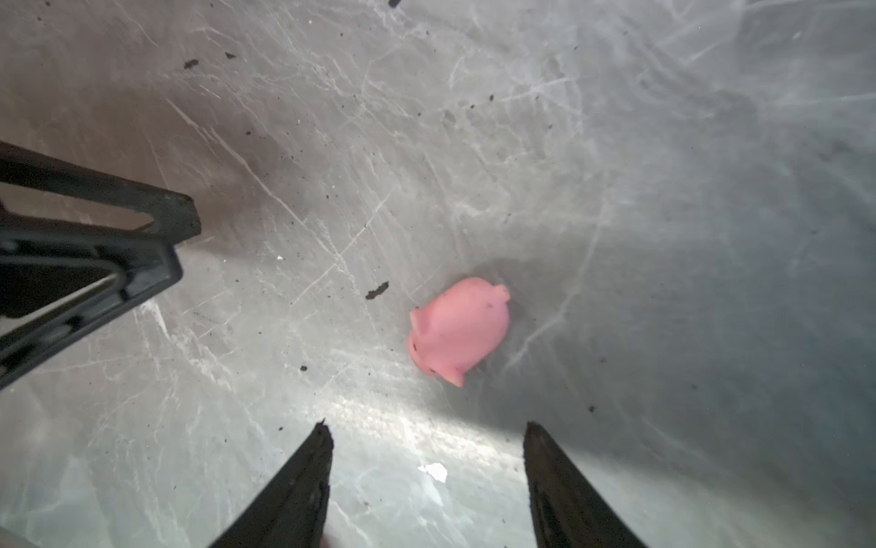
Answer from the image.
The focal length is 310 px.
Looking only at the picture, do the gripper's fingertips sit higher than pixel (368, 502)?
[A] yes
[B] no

A

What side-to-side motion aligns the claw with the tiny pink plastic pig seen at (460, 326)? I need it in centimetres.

1.4 cm to the right

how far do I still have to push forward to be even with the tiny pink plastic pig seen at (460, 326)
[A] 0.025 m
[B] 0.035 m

B

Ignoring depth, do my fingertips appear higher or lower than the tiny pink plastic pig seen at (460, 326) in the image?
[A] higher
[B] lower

B

